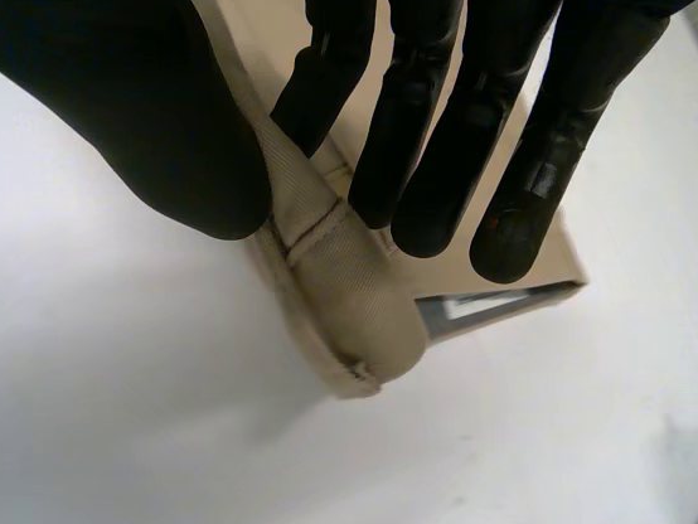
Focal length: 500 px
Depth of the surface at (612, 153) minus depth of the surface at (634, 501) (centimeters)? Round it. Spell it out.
thirteen centimetres
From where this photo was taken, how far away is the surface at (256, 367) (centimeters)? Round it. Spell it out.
twenty-four centimetres
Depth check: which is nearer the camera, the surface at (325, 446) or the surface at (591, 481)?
the surface at (325, 446)
